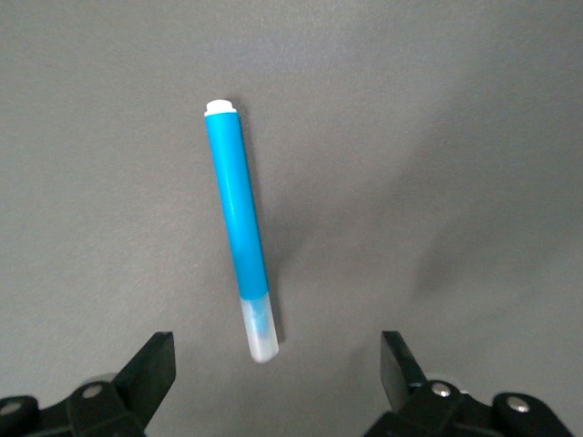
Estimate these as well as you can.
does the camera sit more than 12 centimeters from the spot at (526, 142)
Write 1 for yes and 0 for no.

1

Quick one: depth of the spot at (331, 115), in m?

roughly 0.174 meters

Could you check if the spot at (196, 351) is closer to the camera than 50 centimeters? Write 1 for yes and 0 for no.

1

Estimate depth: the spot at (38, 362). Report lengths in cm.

roughly 20.5 centimeters

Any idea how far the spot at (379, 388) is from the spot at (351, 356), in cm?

roughly 2.7 centimeters

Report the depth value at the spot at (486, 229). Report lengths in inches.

roughly 7.2 inches

